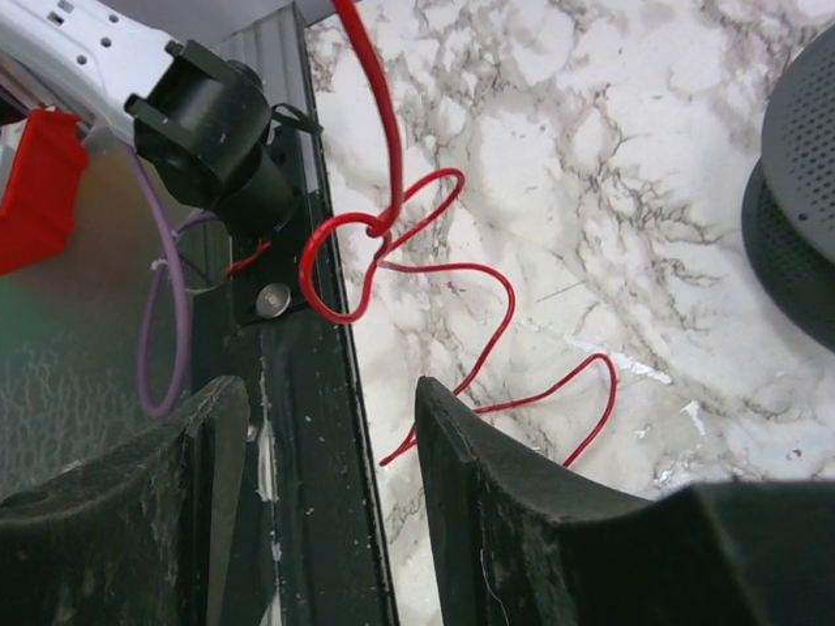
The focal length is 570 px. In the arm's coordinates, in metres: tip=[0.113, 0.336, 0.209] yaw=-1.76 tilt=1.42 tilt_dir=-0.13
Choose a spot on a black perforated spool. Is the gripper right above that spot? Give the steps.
Black perforated spool: pixel (831, 118)
Where the gripper would land: (480, 523)
Error right in the image ≈ 0.196 m
Error up in the image ≈ 0.147 m
Image right, in the arm's axes = (cos(yaw), sin(yaw)) = (cos(-1.76), sin(-1.76)) = (-0.188, -0.982)
Image up, in the arm's axes = (-sin(yaw), cos(yaw)) = (0.982, -0.188)
Move = error right * image right + error up * image up = 0.196 * (-0.188, -0.982) + 0.147 * (0.982, -0.188) = (0.108, -0.220) m
Goal = tip + move = (0.113, 0.336) + (0.108, -0.220) = (0.221, 0.116) m
Distance to move = sqrt(0.108^2 + (-0.220)^2) = 0.245 m
Lined up (within 0.02 m)? 0.245 >= 0.02, so no
